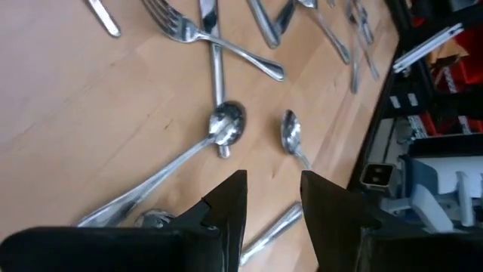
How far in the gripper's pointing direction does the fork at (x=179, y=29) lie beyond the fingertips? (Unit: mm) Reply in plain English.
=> Close to 143 millimetres.
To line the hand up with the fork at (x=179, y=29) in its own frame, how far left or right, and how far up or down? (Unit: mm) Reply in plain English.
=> To center the fork at (x=179, y=29) on the tool axis, the gripper moves 68 millimetres left and 73 millimetres up.
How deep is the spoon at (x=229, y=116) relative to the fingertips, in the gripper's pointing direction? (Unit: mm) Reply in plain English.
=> About 138 millimetres, forward only.
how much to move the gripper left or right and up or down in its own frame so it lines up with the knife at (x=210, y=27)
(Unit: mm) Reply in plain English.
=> It's 44 millimetres left and 76 millimetres up in the gripper's frame.
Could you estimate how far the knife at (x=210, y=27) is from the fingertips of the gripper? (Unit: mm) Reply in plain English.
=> That's about 188 millimetres.
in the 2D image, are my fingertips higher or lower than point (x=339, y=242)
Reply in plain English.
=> In the 2D image, the fingertips appear higher than point (x=339, y=242).
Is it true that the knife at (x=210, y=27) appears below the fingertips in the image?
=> No.
